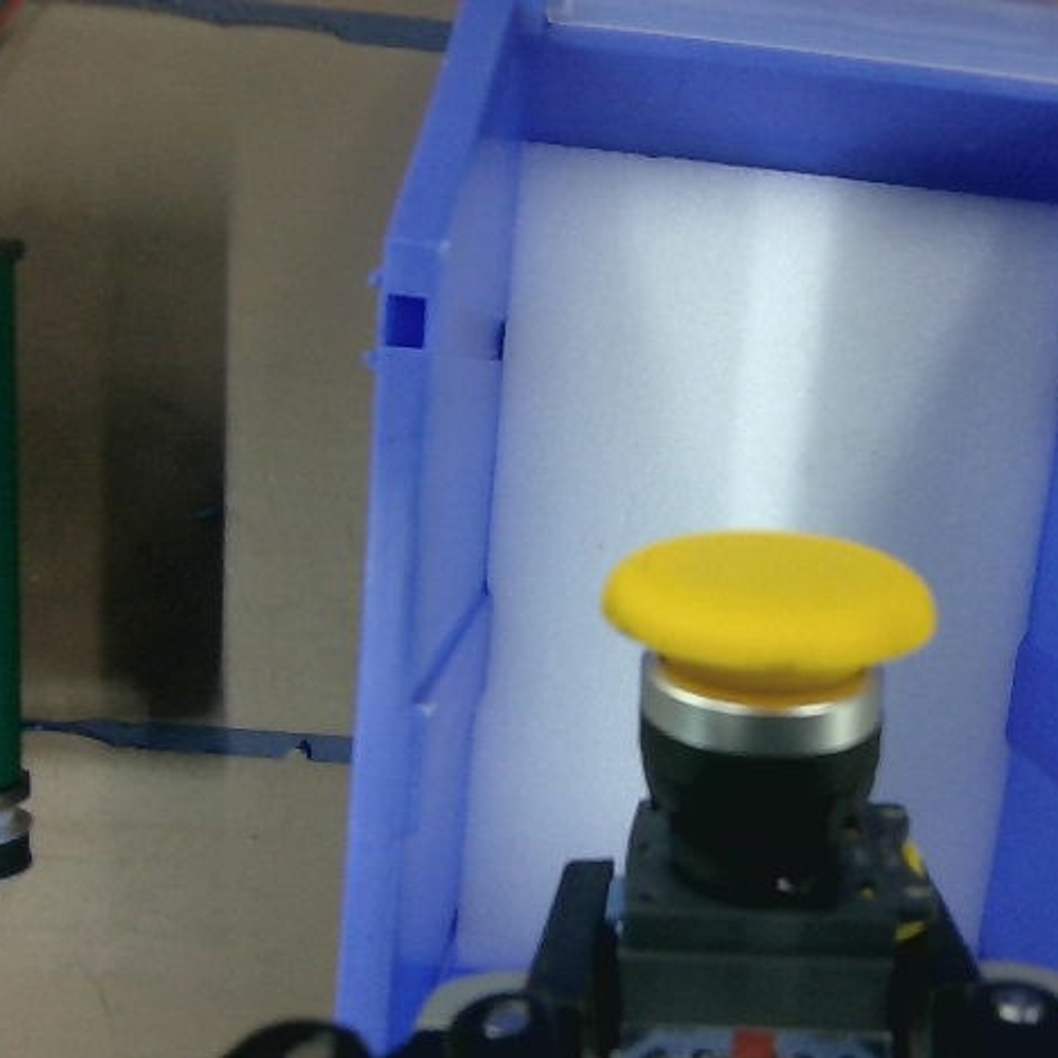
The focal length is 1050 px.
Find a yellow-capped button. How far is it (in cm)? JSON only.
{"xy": [770, 614], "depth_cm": 13.4}
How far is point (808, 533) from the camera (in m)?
0.32
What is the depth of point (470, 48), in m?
0.26
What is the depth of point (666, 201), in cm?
30.5
